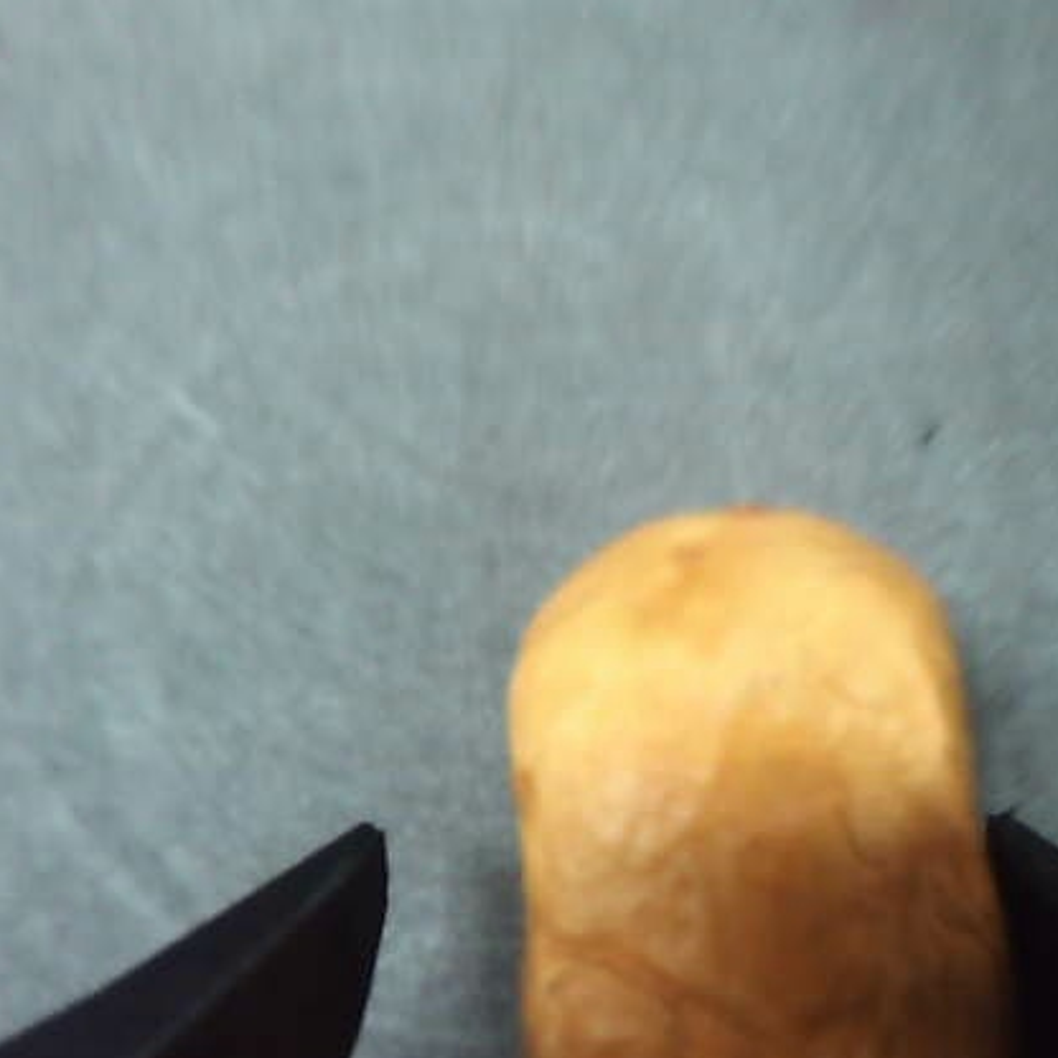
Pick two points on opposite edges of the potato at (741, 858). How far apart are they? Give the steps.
Real size ≈ 4.2 cm
Edges: (524, 869), (981, 847)
Apparent size = √((981 − 524)² + (869 − 847)²) = 458 px
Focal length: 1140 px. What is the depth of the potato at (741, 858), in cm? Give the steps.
Distance from the camera = focal length × real size ÷ apparent size = 1140 × 4.2 ÷ 458 = 10.5 cm
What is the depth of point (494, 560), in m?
0.153
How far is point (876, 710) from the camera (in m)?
0.103
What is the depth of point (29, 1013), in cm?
13.9
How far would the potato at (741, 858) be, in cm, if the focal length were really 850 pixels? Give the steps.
Distance from the camera = focal length × real size ÷ apparent size = 850 × 4.2 ÷ 458 = 7.8 cm
